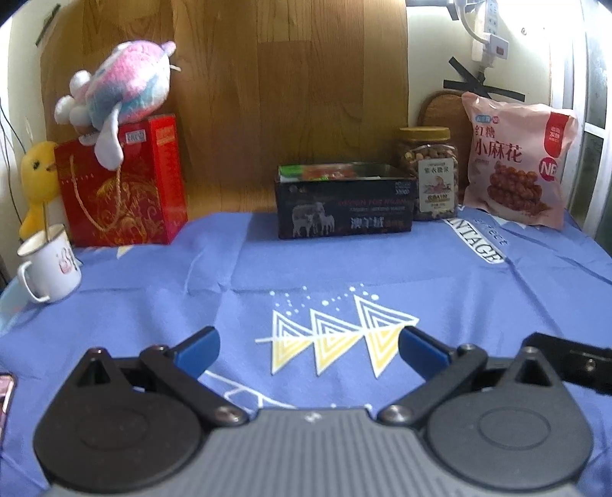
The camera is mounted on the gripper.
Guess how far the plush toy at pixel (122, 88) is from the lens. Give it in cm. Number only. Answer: 25.4
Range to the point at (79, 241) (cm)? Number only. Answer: 37.1
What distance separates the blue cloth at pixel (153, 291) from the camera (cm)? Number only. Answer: 28.5
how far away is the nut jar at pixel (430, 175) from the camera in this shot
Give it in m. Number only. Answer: 0.408
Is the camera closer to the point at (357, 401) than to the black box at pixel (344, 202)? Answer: Yes.
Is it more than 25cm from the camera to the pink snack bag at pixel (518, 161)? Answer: Yes.
